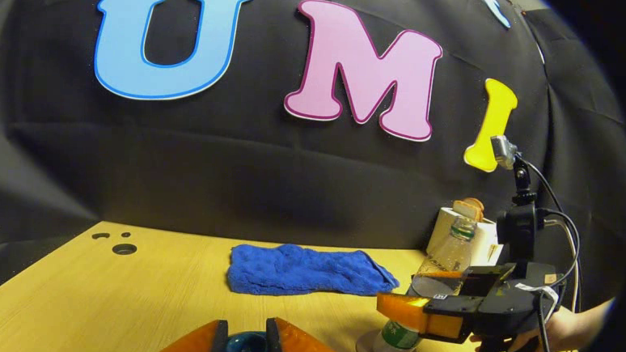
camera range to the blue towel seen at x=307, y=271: 47.0 centimeters
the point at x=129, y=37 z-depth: 33.4 centimeters
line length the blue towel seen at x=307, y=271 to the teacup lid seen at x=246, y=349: 38.9 centimeters
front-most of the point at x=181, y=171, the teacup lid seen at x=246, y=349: the teacup lid seen at x=246, y=349
